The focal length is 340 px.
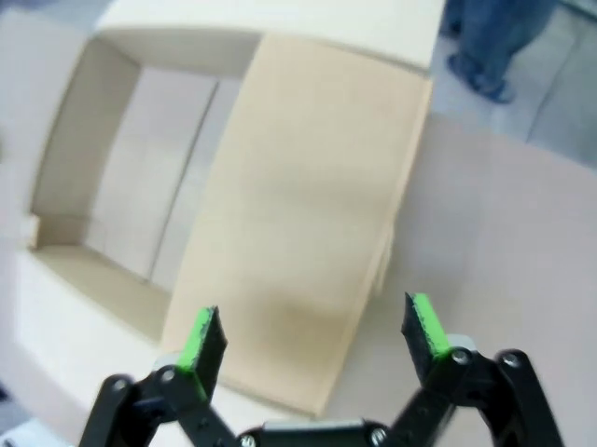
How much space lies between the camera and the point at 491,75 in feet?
3.141

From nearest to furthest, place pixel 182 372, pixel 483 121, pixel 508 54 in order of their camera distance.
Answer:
pixel 182 372, pixel 508 54, pixel 483 121

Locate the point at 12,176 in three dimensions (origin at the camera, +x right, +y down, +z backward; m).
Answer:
(-0.509, -0.097, -0.444)

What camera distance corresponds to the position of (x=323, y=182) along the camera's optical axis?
0.675ft

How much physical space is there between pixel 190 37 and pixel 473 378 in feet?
1.096

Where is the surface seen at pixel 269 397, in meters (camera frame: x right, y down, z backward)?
(-0.021, 0.112, -0.211)

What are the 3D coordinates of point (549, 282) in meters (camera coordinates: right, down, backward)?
(0.250, 0.052, -0.272)

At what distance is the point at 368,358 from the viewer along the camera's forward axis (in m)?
0.311

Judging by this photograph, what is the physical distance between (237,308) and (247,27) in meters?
0.220

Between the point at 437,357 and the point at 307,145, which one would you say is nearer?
the point at 437,357

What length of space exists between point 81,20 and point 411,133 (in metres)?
2.261

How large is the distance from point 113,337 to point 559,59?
1.663 m

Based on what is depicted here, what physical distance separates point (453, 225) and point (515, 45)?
2.833ft

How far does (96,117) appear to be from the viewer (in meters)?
0.347

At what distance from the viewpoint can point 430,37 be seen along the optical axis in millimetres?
210

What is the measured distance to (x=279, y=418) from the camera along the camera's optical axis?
8.41 inches

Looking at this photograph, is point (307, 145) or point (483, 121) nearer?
point (307, 145)

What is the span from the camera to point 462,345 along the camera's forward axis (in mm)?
104

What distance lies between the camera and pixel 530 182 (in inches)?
11.09

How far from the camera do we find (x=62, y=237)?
0.360 meters

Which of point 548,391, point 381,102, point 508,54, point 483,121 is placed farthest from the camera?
point 483,121

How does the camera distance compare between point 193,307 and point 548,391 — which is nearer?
point 193,307

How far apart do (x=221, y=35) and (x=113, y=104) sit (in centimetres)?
19.6
